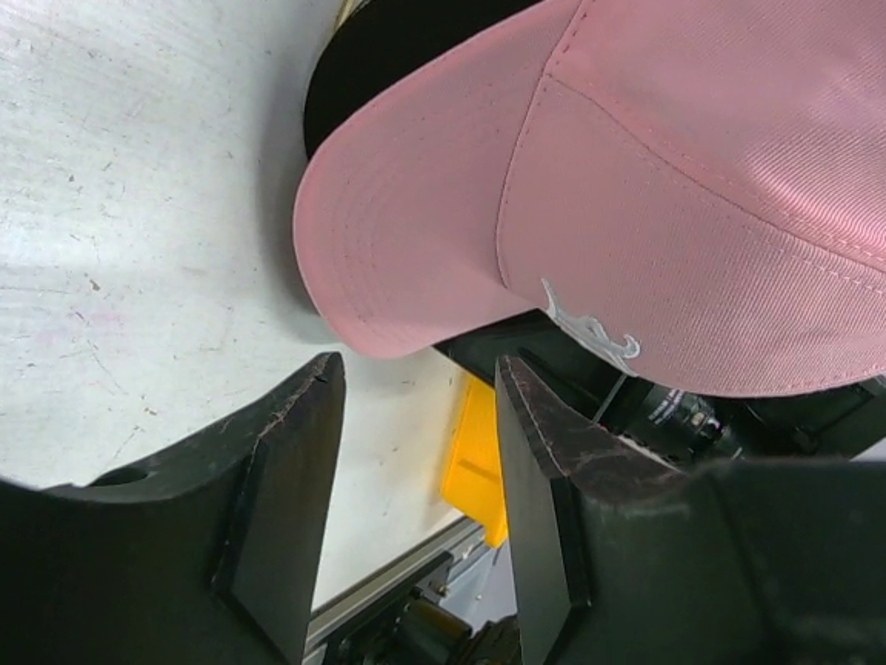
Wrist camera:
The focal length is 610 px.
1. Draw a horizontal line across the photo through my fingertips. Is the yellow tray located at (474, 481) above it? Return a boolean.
False
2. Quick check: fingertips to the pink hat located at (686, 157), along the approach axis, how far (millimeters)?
~33mm
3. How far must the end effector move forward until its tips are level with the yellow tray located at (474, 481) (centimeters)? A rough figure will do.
~12cm
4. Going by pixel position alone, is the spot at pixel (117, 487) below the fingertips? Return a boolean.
True
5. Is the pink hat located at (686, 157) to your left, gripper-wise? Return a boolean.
False
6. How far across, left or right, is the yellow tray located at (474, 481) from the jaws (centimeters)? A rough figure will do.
3cm right
